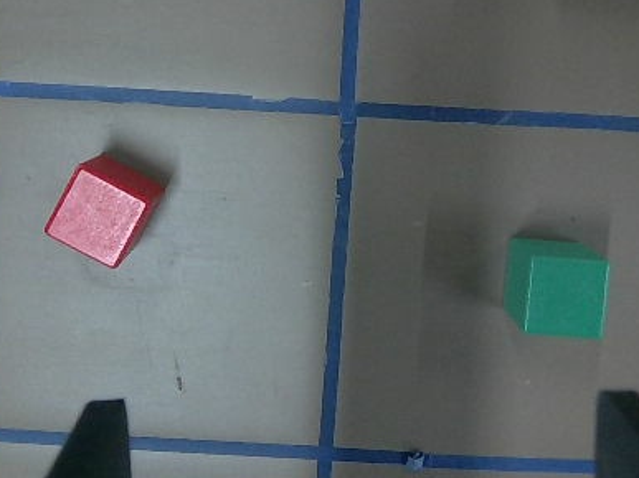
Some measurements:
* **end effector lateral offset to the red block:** Left 5.1 inches.
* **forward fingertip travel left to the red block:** 11.6 inches.
